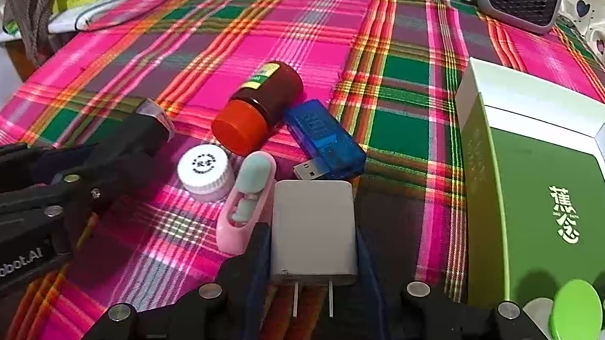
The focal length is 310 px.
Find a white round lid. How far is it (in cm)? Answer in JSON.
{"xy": [205, 172], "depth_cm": 14.4}
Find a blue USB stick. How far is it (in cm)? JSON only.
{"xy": [324, 139], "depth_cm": 16.0}
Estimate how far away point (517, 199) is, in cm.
14.4
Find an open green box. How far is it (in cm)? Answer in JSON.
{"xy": [556, 179], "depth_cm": 15.1}
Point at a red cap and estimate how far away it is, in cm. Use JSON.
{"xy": [239, 126], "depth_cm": 15.3}
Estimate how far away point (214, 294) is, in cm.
7.5
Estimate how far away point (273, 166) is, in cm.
14.3
